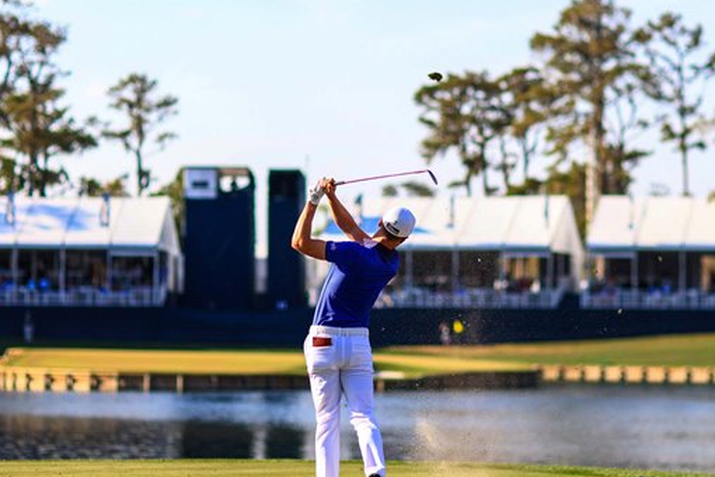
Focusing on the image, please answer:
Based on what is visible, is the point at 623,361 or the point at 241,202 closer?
the point at 623,361

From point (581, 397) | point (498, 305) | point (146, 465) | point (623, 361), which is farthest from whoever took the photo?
point (498, 305)

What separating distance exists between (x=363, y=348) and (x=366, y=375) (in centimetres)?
21

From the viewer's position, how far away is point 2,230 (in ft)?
237

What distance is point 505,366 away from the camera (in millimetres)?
53603

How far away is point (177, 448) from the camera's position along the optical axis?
97.0 feet

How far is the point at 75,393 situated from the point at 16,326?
23998mm

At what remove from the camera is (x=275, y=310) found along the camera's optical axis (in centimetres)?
6960

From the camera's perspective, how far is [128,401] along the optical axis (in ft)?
135

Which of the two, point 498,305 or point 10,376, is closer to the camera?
point 10,376

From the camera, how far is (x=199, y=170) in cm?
7295

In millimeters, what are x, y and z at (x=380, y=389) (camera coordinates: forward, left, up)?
(44067, -574, -3737)

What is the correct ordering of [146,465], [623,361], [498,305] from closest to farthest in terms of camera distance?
[146,465] → [623,361] → [498,305]

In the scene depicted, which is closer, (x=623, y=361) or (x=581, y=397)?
(x=581, y=397)

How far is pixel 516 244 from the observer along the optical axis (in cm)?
7264

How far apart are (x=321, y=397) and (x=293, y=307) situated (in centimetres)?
5971

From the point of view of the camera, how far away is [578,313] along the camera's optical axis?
232 ft

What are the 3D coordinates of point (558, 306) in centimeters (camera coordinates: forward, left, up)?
(7099, -803, -271)

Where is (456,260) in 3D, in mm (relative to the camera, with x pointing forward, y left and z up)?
(73127, -4064, -894)

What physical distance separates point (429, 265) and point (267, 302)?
8.21 m

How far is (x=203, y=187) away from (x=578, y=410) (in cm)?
3482

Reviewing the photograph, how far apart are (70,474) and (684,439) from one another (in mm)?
20926

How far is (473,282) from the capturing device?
2795 inches
